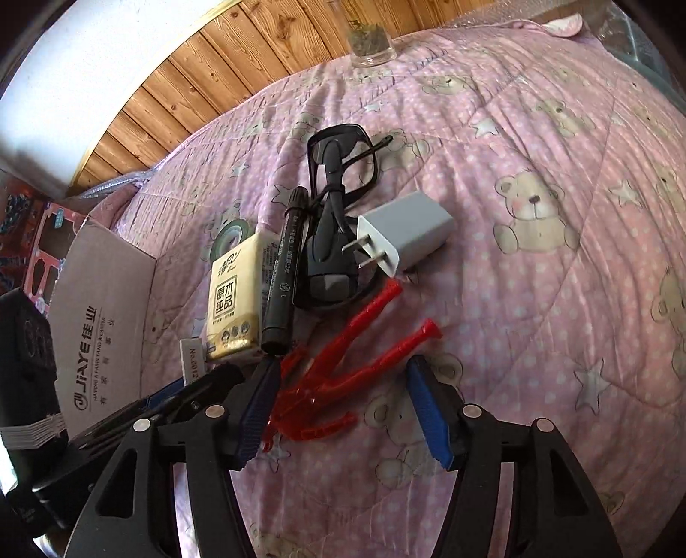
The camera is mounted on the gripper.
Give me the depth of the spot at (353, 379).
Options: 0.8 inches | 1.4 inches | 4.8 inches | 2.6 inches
4.8 inches
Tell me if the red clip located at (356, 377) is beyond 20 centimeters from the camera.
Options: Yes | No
No
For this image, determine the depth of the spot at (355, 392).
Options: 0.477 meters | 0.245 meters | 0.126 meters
0.126 meters
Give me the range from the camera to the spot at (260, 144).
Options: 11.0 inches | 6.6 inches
11.0 inches
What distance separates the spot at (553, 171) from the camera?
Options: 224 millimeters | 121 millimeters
121 millimeters
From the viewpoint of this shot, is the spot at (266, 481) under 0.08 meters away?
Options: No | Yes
No
